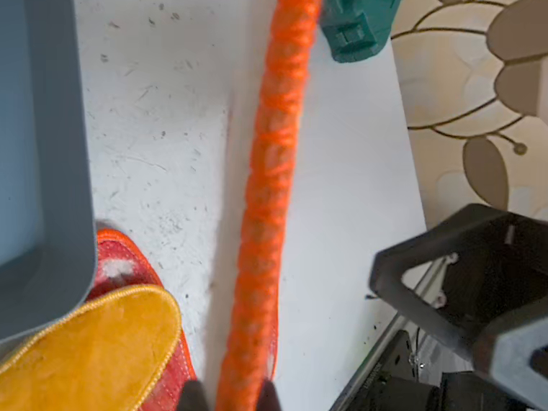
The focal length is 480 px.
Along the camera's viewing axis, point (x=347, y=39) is fifty-two centimetres out.
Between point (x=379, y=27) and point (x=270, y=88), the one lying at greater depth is point (x=379, y=27).
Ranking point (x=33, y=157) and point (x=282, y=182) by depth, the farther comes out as point (x=33, y=157).
